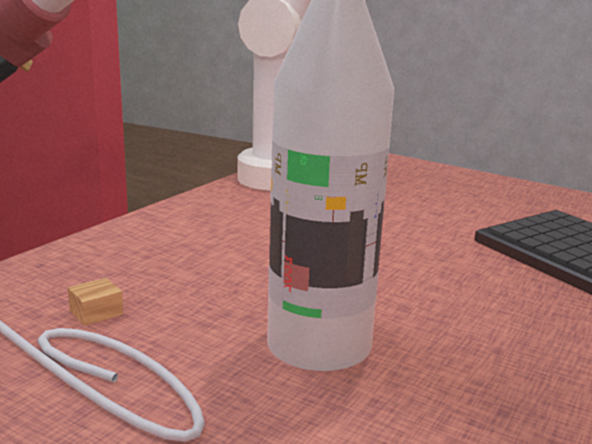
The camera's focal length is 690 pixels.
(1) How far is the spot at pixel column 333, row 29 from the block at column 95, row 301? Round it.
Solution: 26 centimetres
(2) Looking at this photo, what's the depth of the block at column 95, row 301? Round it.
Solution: 51 centimetres
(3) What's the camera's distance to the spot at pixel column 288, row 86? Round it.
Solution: 41 centimetres
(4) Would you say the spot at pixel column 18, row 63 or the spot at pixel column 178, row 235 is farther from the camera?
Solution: The spot at pixel column 18, row 63
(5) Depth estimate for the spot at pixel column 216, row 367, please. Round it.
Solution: 47 centimetres
